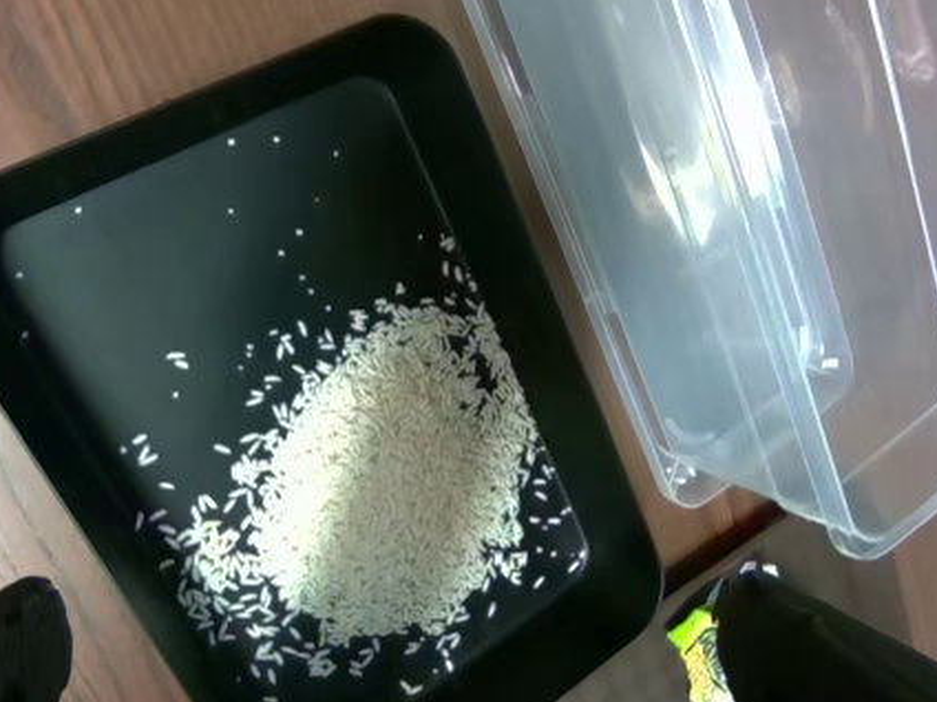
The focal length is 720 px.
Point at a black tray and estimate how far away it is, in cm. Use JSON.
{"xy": [104, 266], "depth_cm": 24.7}
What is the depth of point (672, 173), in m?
0.256
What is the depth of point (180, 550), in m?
0.267
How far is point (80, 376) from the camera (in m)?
0.248
